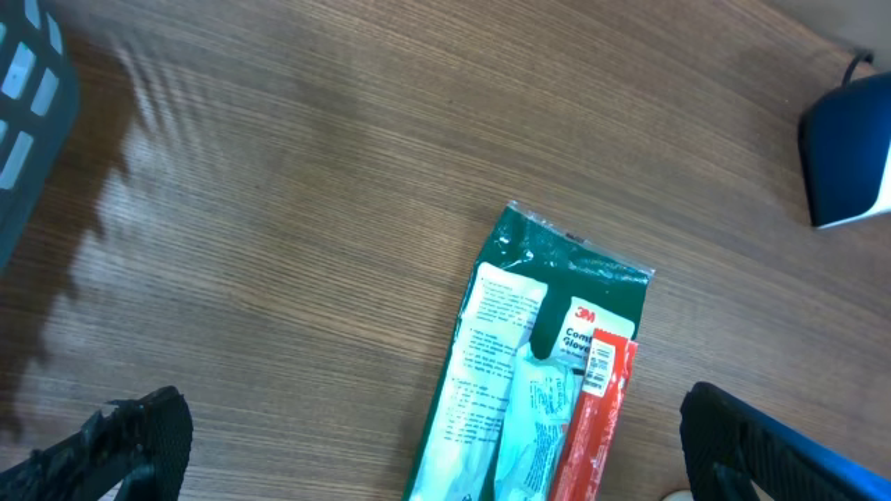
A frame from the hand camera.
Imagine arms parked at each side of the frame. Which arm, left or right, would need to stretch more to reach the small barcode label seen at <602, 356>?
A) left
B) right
A) left
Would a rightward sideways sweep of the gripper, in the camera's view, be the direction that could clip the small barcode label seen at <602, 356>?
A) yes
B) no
A) yes
